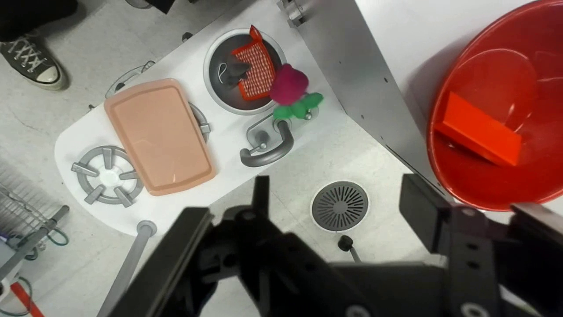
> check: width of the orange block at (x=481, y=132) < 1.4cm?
no
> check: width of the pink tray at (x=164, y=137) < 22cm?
yes
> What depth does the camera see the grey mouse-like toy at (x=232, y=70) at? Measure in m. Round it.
0.64m
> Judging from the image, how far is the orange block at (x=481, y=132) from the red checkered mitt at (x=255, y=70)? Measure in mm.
464mm
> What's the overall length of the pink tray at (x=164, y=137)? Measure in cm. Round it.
23cm
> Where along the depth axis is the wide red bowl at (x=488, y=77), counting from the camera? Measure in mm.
269mm
